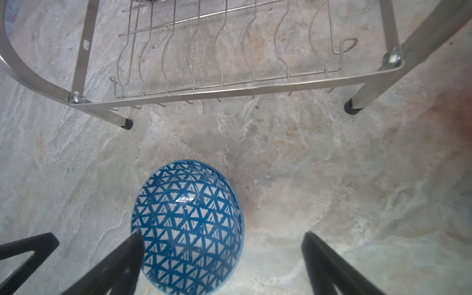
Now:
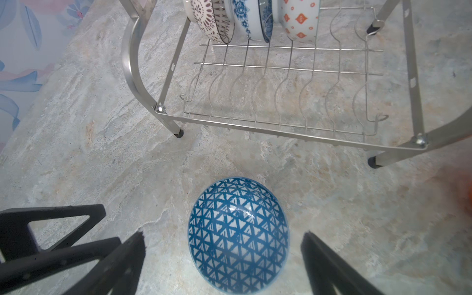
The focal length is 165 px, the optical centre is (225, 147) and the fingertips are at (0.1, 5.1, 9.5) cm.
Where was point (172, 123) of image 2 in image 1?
[111, 114]
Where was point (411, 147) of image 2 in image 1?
[384, 69]
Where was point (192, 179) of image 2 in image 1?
[148, 172]
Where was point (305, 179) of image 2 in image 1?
[271, 146]
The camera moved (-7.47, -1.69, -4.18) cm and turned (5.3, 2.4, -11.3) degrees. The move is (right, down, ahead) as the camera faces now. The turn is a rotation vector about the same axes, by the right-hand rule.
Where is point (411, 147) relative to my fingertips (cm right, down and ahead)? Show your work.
In image 1: (384, 69)
Lens distortion: small
Without the rotation = (384, 69) rotated by (-5.3, -2.4, 11.3) degrees = (377, 119)
Shift in x = 377 - 411 = -34 px
Pixels from centre = 377 - 225 = 152 px
Depth = (focal length × move right - pixels from centre × move ahead) / shift = (165 × (-7.47) - 152 × (-4.18)) / (-34) = (-1232.55 - (-635.36)) / (-34) = -597.19 / (-34) = 17.6 cm
Right of the camera = (x - centre x) × depth / focal length = (411 - 225) × 17.6 / 165 = 19.8 cm
Down from the camera = (y - centre y) × depth / focal length = (147 - 147) × 17.6 / 165 = 0.0 cm
From the fingertips = (right, down, depth) - fingertips = (19.8, 0.0, 17.6) - (0.1, 5.1, 9.5) = (19.7, -5.1, 8.1) cm
Between the fingers? no
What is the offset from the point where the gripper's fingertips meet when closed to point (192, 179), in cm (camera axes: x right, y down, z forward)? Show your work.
In image 1: (148, 172)
Lens distortion: small
Without the rotation = (148, 172) rotated by (-5.3, -2.4, 11.3) degrees = (133, 172)
Shift in x = 133 - 192 = -59 px
Pixels from centre = 133 - 225 = -92 px
Depth = (focal length × move right - pixels from centre × move ahead) / shift = (165 × (-7.47) - (-92) × (-4.18)) / (-59) = (-1232.55 - 384.56) / (-59) = -1617.11 / (-59) = 27.4 cm
Right of the camera ≈ -5.6 cm
Down from the camera ≈ 4.9 cm
From the fingertips = (right, down, depth) - fingertips = (-5.6, 4.9, 27.4) - (0.1, 5.1, 9.5) = (-5.7, -0.2, 17.9) cm
Between the fingers? no
